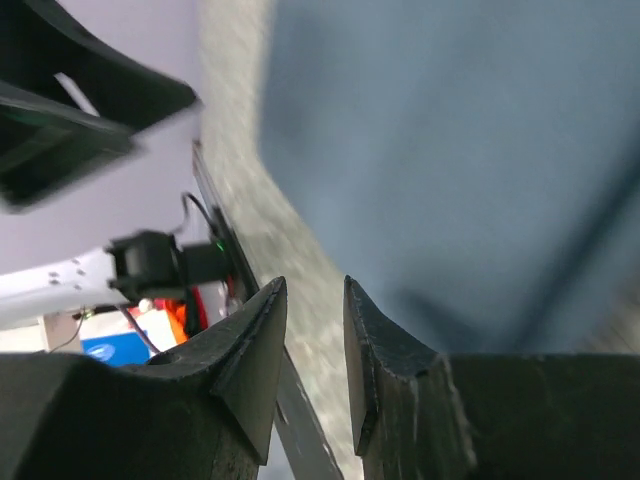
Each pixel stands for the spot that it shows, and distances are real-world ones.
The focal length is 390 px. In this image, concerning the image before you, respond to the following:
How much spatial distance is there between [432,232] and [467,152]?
0.120ft

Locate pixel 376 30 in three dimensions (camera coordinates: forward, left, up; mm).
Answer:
(178, -22, 94)

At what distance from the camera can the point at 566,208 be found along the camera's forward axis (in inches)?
4.50

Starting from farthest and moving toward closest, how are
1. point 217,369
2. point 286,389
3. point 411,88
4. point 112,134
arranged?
point 286,389
point 112,134
point 411,88
point 217,369

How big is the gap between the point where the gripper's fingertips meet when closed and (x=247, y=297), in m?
0.365

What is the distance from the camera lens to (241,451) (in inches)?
3.02

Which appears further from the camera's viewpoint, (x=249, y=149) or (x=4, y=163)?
(x=249, y=149)

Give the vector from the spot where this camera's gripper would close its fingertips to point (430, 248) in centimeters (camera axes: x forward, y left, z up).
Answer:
(1.7, -4.9, 1.4)

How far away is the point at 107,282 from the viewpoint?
0.475 metres

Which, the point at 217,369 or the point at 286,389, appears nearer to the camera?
the point at 217,369

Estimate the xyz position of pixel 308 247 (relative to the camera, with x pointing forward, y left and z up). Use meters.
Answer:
(0.319, 0.016, -0.008)

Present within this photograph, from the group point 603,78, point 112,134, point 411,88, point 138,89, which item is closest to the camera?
point 603,78

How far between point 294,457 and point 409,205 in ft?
1.142

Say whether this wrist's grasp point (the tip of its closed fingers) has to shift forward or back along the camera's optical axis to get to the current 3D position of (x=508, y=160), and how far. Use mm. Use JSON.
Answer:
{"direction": "back", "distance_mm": 21}

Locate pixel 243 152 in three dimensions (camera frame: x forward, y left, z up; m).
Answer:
(0.460, 0.099, 0.100)

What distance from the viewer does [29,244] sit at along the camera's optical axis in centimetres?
74.1

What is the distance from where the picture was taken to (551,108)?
0.371ft

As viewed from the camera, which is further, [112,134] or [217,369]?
[112,134]

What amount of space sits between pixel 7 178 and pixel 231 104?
31.4 centimetres

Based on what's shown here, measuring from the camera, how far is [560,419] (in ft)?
0.099

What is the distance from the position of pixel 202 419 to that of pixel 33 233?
2.837ft

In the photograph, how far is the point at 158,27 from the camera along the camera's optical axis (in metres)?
0.612

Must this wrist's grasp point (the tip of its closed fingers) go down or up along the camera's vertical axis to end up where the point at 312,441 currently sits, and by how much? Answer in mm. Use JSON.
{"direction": "down", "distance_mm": 169}

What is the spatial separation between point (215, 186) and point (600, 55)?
60.1cm

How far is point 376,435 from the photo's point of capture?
5.8cm

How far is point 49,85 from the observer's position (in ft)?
0.768

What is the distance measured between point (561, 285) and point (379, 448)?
9.1 centimetres
